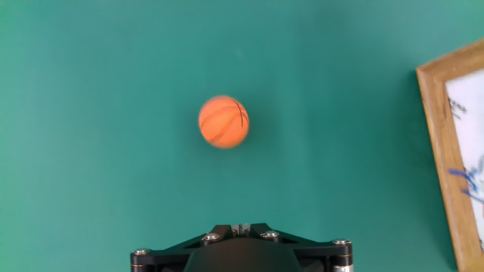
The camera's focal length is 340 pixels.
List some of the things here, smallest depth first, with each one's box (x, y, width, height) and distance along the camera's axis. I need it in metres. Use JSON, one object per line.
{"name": "orange mini basketball", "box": [199, 96, 50, 52], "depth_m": 0.400}
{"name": "wooden picture frame", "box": [416, 39, 68, 233], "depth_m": 0.430}

